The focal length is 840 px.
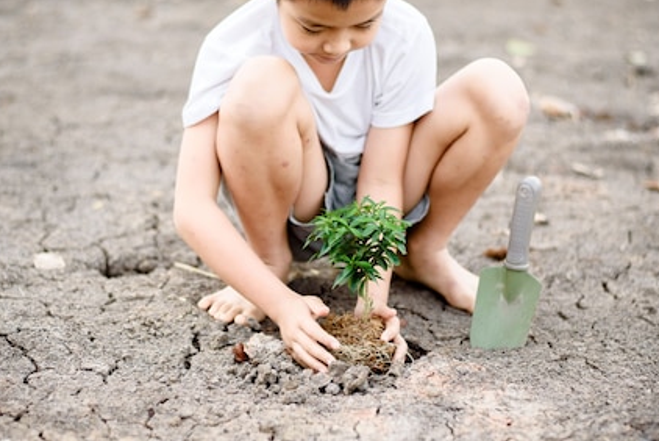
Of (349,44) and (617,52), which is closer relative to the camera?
(349,44)

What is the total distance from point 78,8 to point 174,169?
2.21 metres

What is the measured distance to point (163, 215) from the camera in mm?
2740

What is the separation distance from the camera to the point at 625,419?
1776mm

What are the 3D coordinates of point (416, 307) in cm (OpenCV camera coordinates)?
(23, 23, 229)

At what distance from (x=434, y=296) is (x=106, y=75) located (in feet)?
7.32

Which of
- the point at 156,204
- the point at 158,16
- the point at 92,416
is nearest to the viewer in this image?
the point at 92,416

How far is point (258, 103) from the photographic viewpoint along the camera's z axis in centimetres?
187

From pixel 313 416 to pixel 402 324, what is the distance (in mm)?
479

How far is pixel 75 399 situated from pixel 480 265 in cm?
125

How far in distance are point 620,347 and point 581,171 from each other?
1.15 meters

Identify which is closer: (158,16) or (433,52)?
(433,52)

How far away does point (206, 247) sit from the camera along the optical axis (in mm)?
1978

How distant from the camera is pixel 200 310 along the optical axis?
2.22m

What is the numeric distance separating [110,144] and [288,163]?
147cm

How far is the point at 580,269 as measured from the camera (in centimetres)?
247

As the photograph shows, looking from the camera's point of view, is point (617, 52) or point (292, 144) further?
point (617, 52)

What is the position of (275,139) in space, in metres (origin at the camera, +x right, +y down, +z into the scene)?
(-0.12, -0.18, 1.91)

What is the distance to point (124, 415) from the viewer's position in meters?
1.81

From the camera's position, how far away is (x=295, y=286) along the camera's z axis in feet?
7.78

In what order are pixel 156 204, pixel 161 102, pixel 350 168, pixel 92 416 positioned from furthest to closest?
pixel 161 102 → pixel 156 204 → pixel 350 168 → pixel 92 416

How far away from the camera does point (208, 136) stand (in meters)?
2.00

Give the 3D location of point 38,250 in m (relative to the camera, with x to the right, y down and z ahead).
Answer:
(-0.86, 0.09, 2.48)
